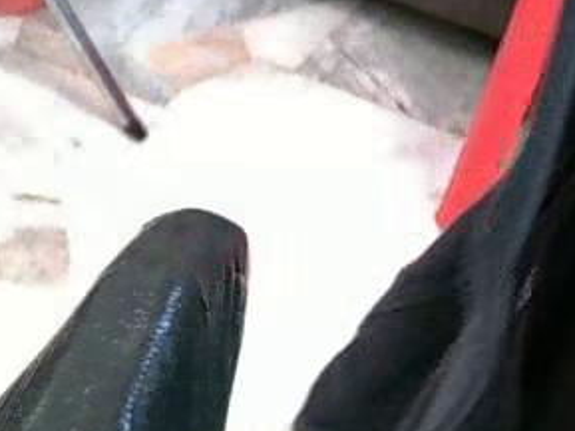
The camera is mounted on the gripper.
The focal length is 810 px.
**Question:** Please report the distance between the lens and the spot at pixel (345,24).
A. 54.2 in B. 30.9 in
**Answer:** A.

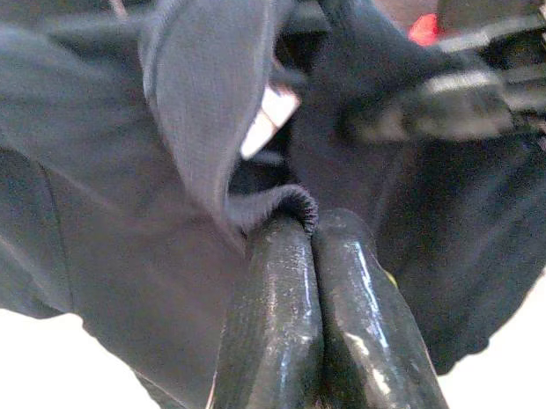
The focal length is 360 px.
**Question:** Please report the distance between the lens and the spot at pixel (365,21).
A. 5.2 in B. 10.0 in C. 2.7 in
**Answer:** A.

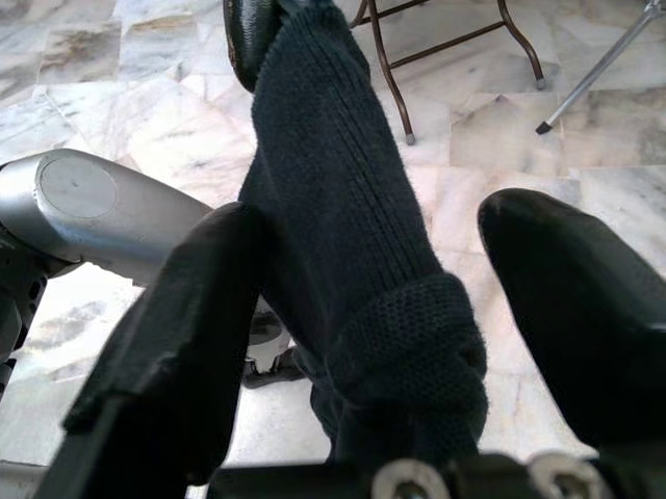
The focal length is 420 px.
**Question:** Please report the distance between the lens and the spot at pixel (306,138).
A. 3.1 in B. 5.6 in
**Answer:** A.

